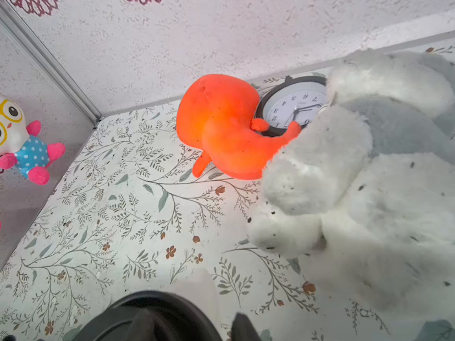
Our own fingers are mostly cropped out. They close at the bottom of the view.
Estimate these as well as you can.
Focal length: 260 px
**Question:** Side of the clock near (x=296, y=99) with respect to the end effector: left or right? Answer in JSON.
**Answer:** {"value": "right"}

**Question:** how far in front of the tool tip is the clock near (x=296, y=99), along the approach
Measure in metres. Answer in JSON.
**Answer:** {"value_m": 0.320}

